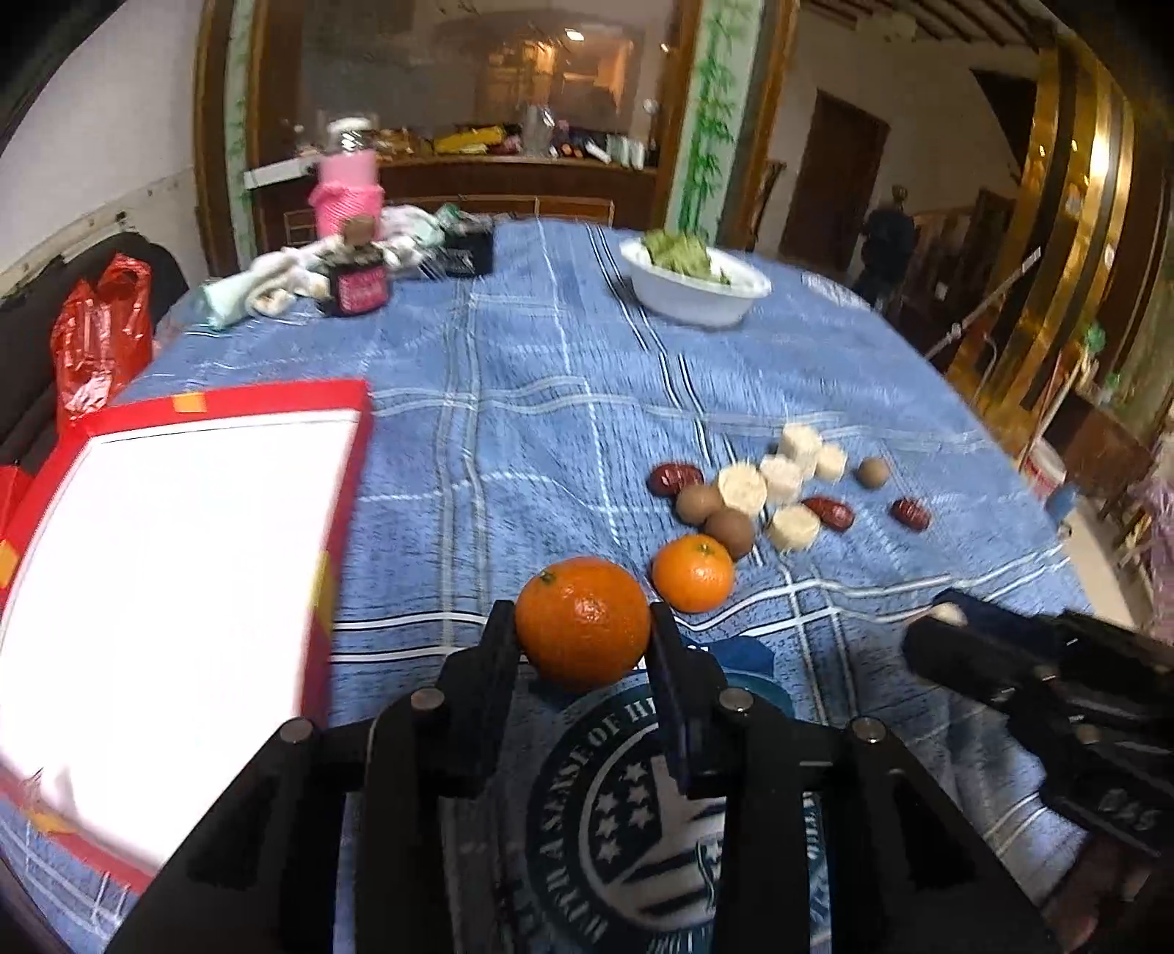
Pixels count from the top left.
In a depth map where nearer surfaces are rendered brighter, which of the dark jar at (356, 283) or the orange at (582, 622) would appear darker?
The dark jar

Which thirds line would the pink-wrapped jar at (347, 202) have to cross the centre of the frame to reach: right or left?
Right

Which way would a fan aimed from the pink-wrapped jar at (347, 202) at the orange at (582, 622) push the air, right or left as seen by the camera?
Right

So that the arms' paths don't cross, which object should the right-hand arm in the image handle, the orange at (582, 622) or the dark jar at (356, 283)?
The orange

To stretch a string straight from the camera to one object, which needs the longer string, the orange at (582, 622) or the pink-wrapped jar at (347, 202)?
The pink-wrapped jar

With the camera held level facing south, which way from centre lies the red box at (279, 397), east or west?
East

